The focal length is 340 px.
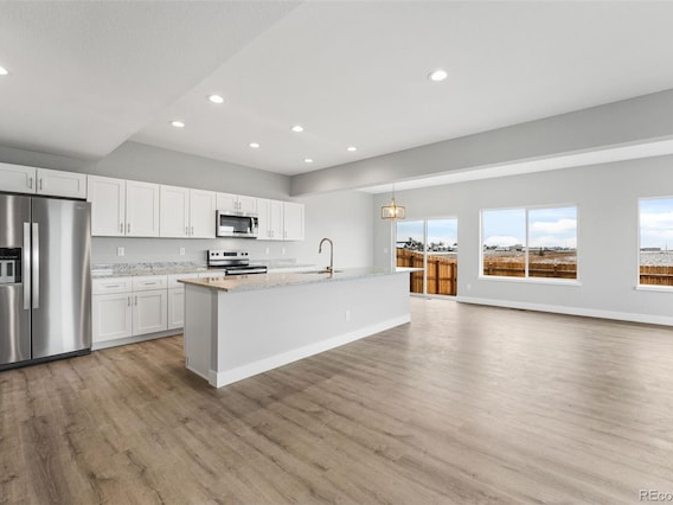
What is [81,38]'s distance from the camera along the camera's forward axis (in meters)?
1.90

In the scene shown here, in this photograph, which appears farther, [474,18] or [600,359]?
[600,359]

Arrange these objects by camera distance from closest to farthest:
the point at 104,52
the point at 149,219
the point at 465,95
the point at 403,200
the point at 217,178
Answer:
the point at 104,52 < the point at 465,95 < the point at 149,219 < the point at 217,178 < the point at 403,200

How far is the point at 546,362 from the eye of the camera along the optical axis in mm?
3643

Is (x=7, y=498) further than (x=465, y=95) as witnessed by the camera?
No

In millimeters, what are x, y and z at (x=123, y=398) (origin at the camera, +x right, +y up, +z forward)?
(-1720, -1184, 2735)

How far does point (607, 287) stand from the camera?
599 cm

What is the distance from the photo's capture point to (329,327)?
4.12 meters

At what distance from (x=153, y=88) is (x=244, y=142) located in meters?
2.37

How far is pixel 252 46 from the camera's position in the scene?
2526mm

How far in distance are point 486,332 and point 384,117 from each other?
3.33 metres

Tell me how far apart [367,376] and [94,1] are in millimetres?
3224

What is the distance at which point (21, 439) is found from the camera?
2173 millimetres

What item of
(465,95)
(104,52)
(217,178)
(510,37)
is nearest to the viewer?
(104,52)

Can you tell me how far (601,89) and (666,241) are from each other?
4078 millimetres

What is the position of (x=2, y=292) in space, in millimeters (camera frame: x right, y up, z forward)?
(-3306, -394, 3352)

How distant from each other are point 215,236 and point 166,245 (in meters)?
0.71

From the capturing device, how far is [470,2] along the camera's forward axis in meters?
2.08

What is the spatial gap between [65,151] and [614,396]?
6.03 m

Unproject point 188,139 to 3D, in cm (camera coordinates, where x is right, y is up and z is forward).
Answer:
(-204, 156, 468)

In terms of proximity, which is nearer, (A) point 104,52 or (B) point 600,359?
(A) point 104,52

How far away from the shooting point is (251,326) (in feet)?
10.6

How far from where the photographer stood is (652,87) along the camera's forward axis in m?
3.14
